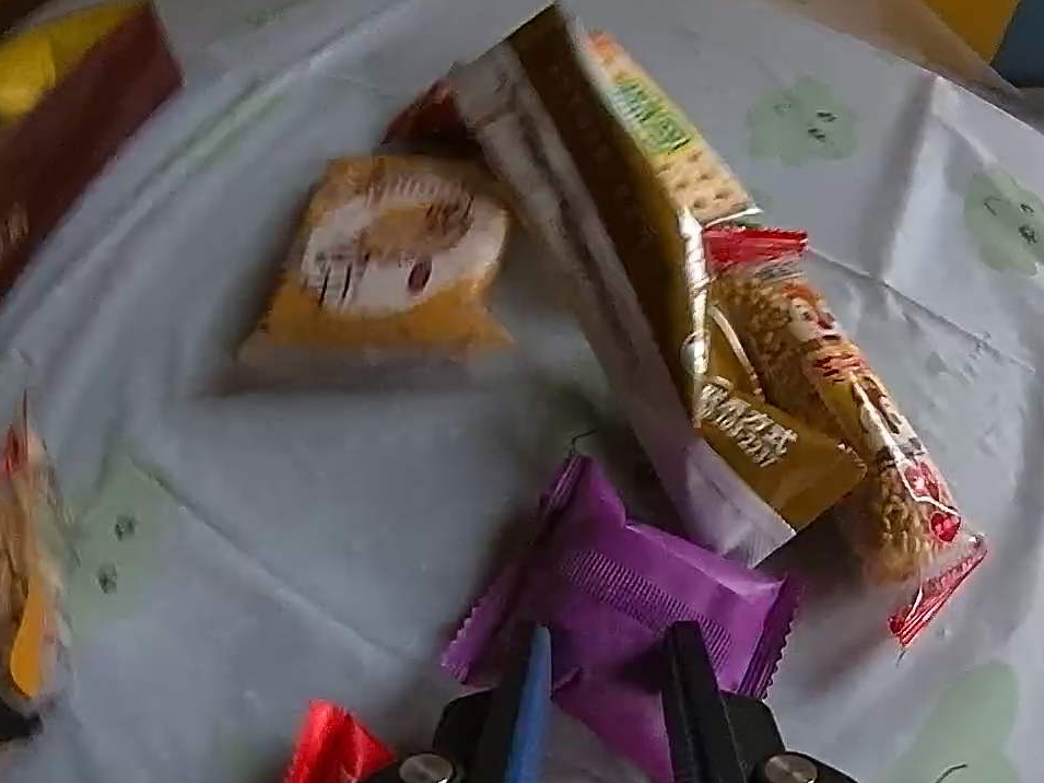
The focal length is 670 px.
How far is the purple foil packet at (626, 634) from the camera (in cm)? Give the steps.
True size ≈ 4.3 cm
Edge pixels: (577, 719), (683, 539)
Apparent size = sqrt((683 - 577)^2 + (719 - 539)^2) = 209 px
Distance from the camera = focal length * true size / apparent size = 670 * 4.3 / 209 = 13.8 cm
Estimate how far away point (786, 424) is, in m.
0.148
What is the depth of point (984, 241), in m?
0.216
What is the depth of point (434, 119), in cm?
20.7
